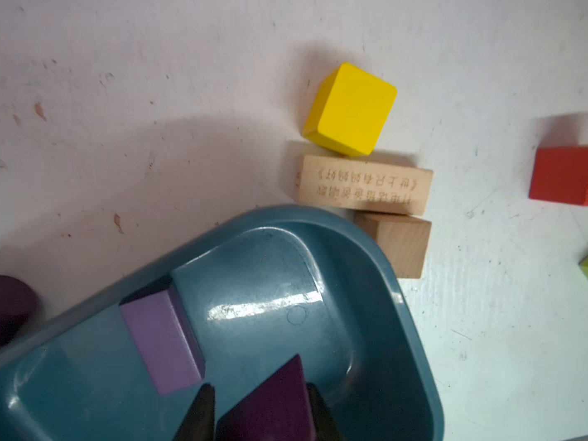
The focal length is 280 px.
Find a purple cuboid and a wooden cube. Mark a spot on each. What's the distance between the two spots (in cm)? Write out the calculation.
Purple cuboid: at (155, 316), depth ~ 15.7 cm
Wooden cube: at (400, 233), depth ~ 14.4 cm
Difference across the image ~ 13.9 cm
Depth difference = 15.7 - 14.4 = 1.3 cm
Total distance = sqrt(difference across the image**2 + depth difference**2) = sqrt(13.9**2 + 1.3**2) = 14.0 cm
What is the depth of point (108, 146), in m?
0.15
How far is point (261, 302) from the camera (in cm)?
18.0
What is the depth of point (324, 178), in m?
0.15
